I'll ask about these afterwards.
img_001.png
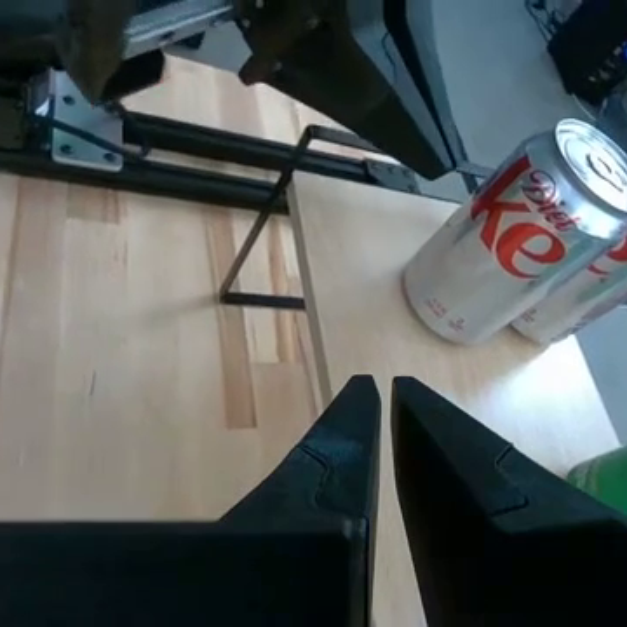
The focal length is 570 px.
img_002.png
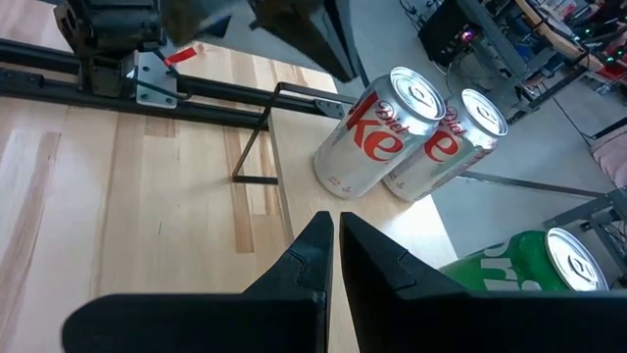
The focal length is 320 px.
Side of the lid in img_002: right.
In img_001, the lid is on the right.
